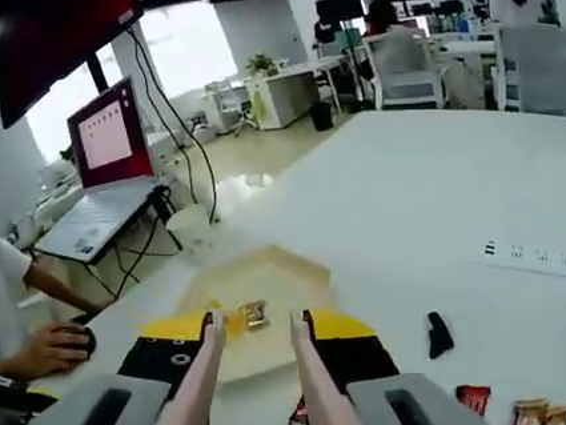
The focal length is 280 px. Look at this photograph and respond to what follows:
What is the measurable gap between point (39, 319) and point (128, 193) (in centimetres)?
67.3

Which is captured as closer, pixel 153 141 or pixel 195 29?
pixel 153 141

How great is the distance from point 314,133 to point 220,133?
6.389 feet

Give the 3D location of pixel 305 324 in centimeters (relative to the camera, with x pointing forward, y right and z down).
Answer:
(9.8, 0.9, 4.1)

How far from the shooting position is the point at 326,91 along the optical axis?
4.477 meters

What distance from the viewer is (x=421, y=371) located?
0.727 ft

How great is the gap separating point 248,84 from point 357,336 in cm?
403.8

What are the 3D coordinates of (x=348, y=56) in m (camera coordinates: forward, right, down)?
(3.481, 0.975, -2.175)

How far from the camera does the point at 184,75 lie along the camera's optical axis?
4.316m

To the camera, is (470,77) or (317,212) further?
(470,77)

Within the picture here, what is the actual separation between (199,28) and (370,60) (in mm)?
4099

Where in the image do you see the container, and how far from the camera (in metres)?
(288, 299), 0.353 metres

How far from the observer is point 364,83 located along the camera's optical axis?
148.56 inches

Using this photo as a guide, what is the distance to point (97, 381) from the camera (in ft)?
0.159

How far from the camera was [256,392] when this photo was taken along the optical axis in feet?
0.835

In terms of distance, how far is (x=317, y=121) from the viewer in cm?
335.5

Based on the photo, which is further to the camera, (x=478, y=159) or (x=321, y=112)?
(x=321, y=112)

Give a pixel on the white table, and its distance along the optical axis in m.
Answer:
(454,184), 0.444 m

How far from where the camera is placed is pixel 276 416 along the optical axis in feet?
0.740

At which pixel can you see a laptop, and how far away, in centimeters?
[101,191], 64.9 centimeters
